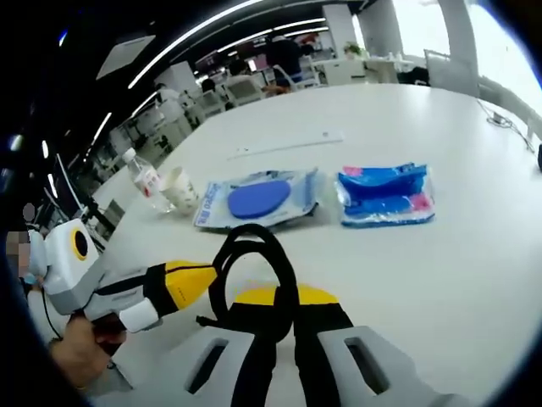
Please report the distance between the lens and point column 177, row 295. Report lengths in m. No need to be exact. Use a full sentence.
The image puts point column 177, row 295 at a depth of 0.11 meters.
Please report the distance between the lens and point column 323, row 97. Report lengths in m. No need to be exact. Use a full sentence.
The image puts point column 323, row 97 at a depth of 0.59 meters.
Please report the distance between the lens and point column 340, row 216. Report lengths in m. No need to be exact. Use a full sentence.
The image puts point column 340, row 216 at a depth of 0.23 meters.
